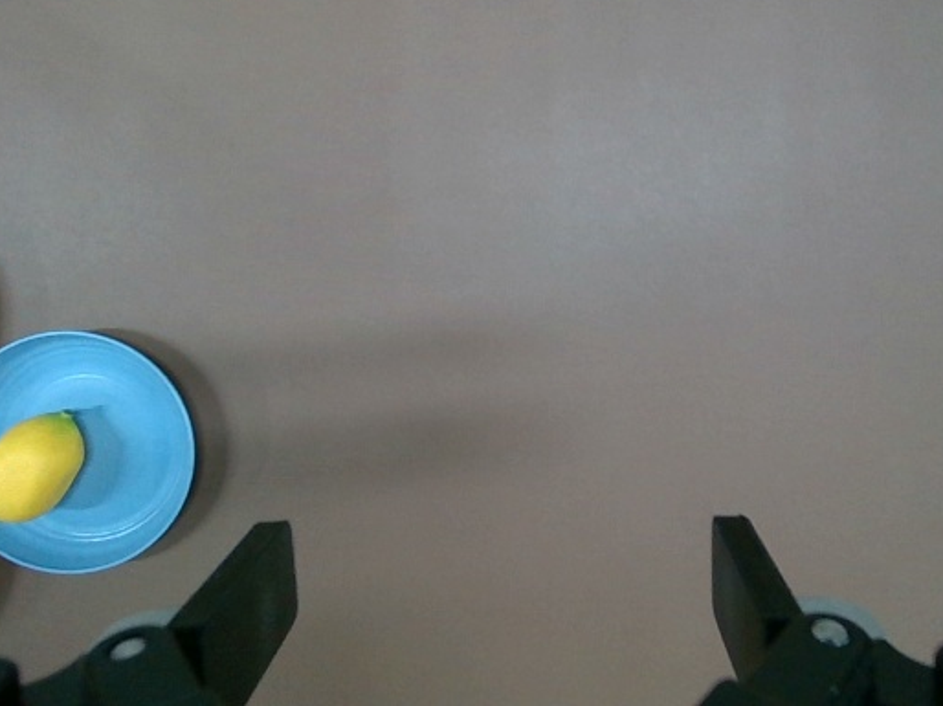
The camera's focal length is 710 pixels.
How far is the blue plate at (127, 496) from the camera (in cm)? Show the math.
Actual size ≈ 19.8 cm
Edges: (77, 332), (77, 573)
Size in the image = 573 − 332 = 241 px
Distance = focal length × actual size / size in the image = 710 × 19.8 / 241 = 58.3 cm
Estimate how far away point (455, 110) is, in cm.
59.2
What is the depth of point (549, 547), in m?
0.611
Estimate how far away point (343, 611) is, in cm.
60.9
